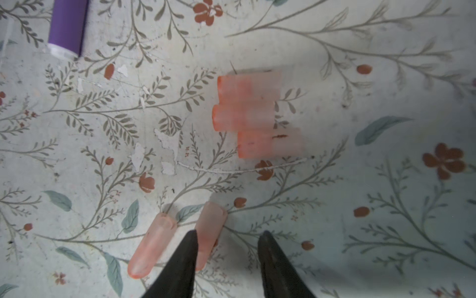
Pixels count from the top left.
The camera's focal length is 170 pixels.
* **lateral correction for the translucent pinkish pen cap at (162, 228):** Left
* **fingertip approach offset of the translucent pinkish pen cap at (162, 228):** 1 centimetre
